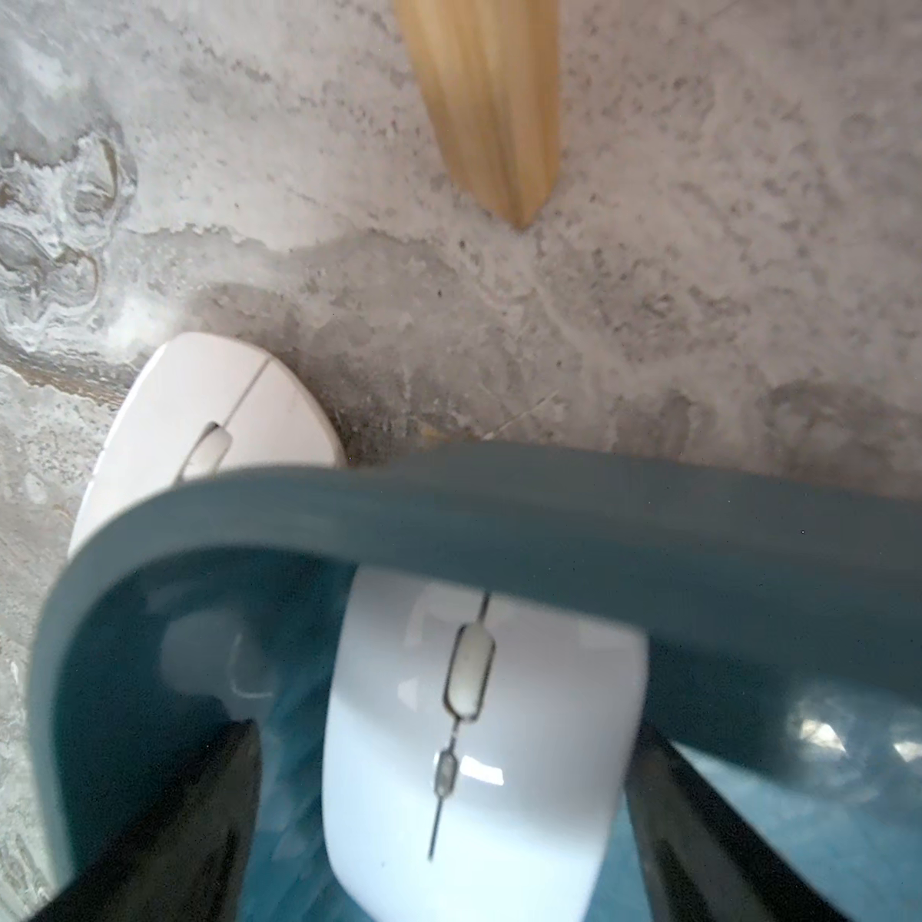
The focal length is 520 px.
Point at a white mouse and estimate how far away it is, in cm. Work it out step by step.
Location: (489, 693)
Endpoints: (326, 733), (618, 797)
Size in pixels = √((618 - 326)² + (797 - 733)²) = 299 px
Real size ≈ 4.5 cm
Distance = focal length × real size / size in pixels = 520 × 4.5 / 299 = 7.8 cm
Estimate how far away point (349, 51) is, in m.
0.092
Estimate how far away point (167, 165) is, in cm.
11.3
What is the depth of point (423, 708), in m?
0.076
